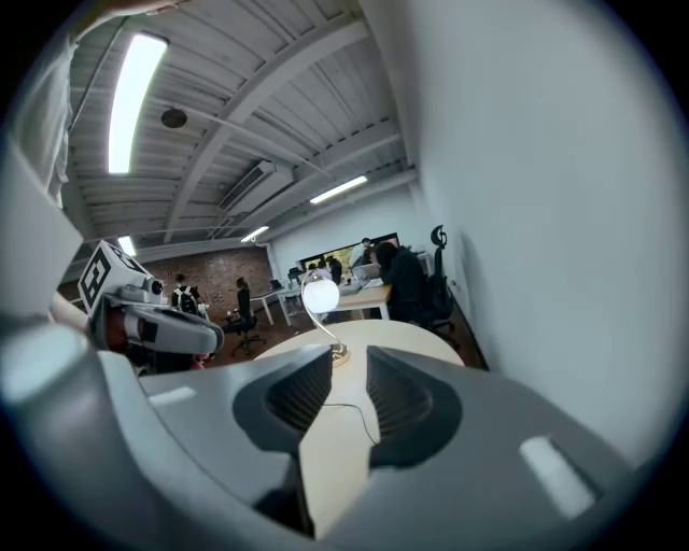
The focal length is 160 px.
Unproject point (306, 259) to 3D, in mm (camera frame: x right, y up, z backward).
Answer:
(-1311, 342, -5233)

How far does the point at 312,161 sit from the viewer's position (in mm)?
2538

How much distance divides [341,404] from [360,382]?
100mm

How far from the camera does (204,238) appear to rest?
12.994 ft

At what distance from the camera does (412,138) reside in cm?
188.9

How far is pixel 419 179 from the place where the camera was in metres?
2.916

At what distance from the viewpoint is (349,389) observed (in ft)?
1.525

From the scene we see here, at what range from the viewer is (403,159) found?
324.4cm

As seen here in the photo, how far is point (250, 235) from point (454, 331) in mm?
5093

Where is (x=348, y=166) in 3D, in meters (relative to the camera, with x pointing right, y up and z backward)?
(0.044, 2.217, -3.116)

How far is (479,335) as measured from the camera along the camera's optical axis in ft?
3.574

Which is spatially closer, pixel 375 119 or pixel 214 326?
pixel 214 326

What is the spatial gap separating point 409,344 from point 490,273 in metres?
0.677

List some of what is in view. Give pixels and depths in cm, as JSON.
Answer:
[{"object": "globe", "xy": [320, 294], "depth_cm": 54.9}]

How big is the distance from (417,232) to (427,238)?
0.413 metres

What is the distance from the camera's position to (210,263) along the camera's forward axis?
4271 millimetres

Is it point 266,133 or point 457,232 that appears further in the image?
point 266,133

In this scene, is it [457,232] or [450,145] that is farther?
[457,232]
